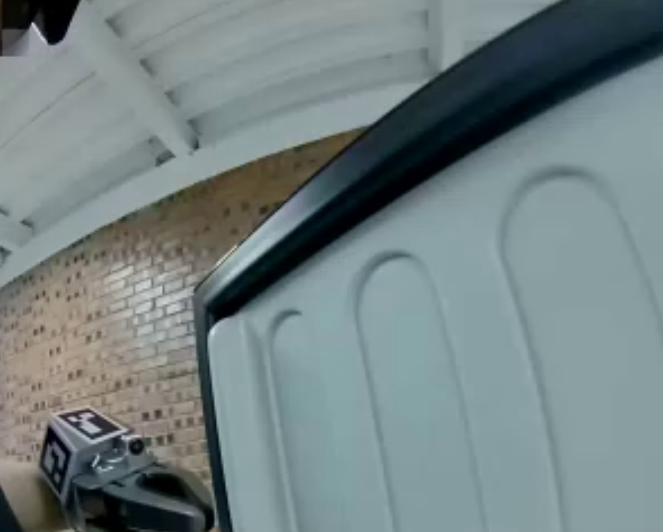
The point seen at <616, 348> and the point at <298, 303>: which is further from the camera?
the point at <298, 303>
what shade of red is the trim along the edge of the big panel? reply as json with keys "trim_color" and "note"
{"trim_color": "black", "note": "the trim isn't red, it's black"}
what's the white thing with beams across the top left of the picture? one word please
ceiling
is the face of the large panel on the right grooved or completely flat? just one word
grooved
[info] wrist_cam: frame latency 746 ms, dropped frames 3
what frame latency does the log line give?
the log gives a frame latency of 746 ms.
